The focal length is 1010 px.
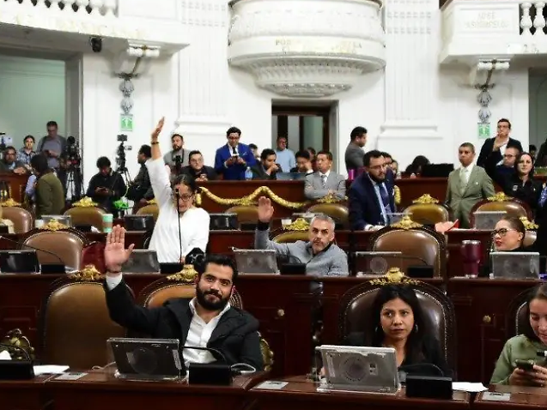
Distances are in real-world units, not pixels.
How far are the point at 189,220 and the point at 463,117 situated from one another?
8.30 metres

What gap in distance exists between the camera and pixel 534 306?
11.7 feet

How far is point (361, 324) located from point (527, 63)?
420 inches

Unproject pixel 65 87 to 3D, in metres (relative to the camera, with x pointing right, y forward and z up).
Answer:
(-2.86, 13.72, 1.62)

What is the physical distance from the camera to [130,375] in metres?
3.13

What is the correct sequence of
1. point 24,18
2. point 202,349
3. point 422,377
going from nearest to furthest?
point 422,377, point 202,349, point 24,18

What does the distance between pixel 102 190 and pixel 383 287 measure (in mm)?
7414

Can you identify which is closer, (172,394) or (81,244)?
(172,394)

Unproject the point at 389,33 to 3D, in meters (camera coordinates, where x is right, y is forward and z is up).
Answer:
(1.57, 13.76, 2.33)

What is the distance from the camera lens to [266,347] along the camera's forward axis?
13.6 feet

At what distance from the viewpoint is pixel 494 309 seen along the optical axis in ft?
16.1

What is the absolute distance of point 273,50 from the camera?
42.6 ft

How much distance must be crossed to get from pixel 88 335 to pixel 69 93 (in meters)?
9.14

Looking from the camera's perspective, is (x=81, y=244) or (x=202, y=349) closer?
(x=202, y=349)

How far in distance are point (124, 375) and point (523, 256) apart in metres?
2.51

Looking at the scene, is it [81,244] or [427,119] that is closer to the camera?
[81,244]

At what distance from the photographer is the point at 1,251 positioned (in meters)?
5.42

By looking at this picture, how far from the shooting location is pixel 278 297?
5223 mm

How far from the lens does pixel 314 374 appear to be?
3141 millimetres

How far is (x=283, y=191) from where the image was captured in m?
10.1

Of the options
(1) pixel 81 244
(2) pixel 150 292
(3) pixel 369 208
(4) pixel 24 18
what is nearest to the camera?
(2) pixel 150 292

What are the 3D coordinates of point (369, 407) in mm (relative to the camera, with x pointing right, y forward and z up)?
(273, 2868, -577)

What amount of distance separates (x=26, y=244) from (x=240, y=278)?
5.77 ft
